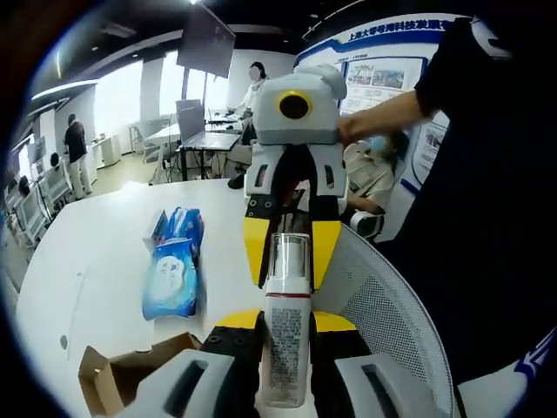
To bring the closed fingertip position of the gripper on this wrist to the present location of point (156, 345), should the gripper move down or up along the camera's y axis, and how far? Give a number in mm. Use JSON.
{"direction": "down", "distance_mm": 103}

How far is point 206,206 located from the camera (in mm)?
551

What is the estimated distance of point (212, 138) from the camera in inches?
34.40

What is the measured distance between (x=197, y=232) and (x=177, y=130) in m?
2.052

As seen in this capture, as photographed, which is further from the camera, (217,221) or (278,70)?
(278,70)

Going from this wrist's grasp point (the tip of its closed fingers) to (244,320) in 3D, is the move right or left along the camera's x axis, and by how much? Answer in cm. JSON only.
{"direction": "left", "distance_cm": 2.1}

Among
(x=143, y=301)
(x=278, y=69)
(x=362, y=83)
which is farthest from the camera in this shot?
(x=278, y=69)

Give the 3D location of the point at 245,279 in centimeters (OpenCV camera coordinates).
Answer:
(-8.6, 11.0, 36.9)

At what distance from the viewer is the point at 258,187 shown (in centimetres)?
14.2

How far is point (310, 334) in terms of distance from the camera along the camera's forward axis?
0.308 ft

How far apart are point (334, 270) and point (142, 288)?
40.9 cm

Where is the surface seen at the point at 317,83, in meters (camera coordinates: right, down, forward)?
(0.023, -0.110, 0.107)

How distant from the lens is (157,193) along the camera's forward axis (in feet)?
1.905

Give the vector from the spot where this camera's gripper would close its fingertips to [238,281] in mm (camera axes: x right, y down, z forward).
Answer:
(-99, 64, 237)

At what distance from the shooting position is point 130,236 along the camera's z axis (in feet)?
1.286

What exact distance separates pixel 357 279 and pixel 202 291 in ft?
0.970

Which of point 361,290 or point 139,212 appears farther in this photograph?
point 139,212

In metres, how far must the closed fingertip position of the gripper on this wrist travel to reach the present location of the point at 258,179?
0.094

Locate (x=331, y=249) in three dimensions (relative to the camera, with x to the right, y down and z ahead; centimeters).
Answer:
(2.9, 1.5, 11.6)

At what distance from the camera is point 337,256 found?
0.322 m

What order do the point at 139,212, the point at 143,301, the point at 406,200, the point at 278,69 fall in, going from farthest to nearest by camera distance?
the point at 278,69 → the point at 406,200 → the point at 139,212 → the point at 143,301

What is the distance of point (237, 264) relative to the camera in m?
0.395

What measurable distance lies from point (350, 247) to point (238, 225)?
31.5 cm

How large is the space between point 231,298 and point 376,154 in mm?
1121

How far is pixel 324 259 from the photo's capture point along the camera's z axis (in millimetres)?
114

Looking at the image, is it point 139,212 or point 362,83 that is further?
point 362,83

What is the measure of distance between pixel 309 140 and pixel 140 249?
48.3 centimetres
